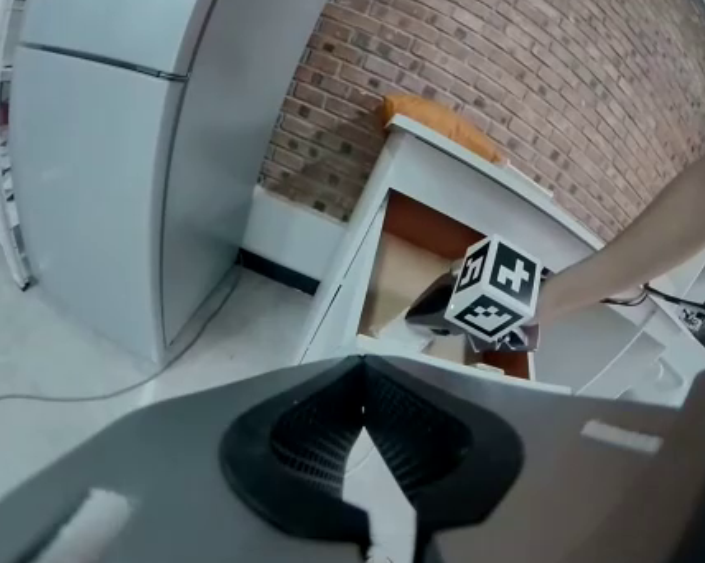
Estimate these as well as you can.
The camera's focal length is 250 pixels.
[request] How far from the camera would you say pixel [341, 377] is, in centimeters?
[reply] 10.0 cm
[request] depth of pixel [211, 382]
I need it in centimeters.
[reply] 70.0 cm
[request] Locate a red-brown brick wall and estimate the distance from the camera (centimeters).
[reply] [534, 35], 47.7 cm
